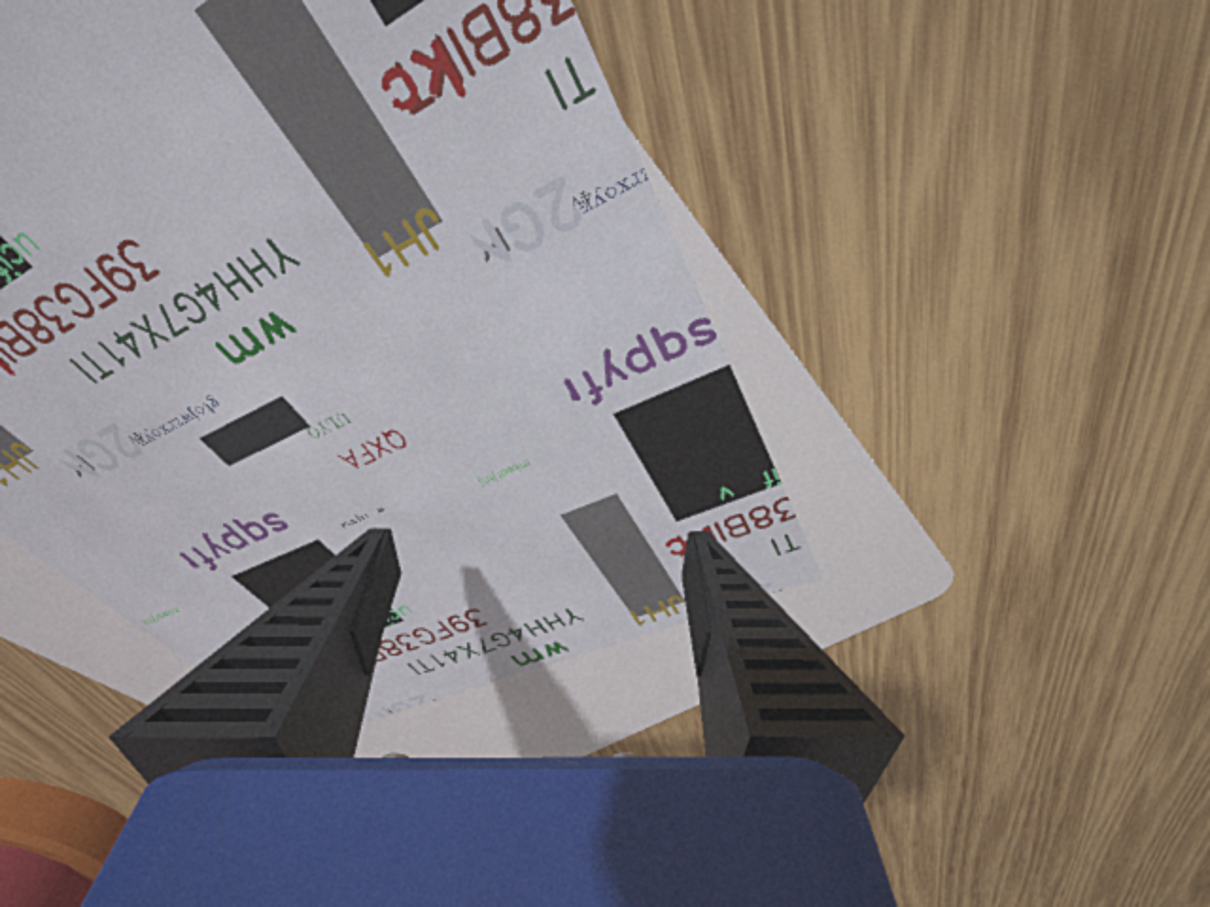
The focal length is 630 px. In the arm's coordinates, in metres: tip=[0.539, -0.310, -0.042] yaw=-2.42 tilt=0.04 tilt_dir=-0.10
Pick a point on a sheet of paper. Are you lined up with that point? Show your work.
Sheet of paper: pixel (358, 331)
Where the gripper would land: (548, 495)
Error right in the picture ≈ -0.044 m
Error up in the picture ≈ 0.049 m
Picture right, in the arm's axes = (cos(yaw), sin(yaw)) = (cos(-2.42), sin(-2.42)) = (-0.751, -0.661)
Picture up, in the arm's axes = (-sin(yaw), cos(yaw)) = (0.661, -0.751)
Move = error right × picture right + error up × picture up = -0.044 × (-0.751, -0.661) + 0.049 × (0.661, -0.751) = (0.065, -0.008) m
New position = tip + move = (0.539, -0.310) + (0.065, -0.008) = (0.604, -0.318) m
Length of the move = √(0.065² + (-0.008)²) = 0.065 m
Lined up (within 0.02 m)? 0.065 ≥ 0.02, so no
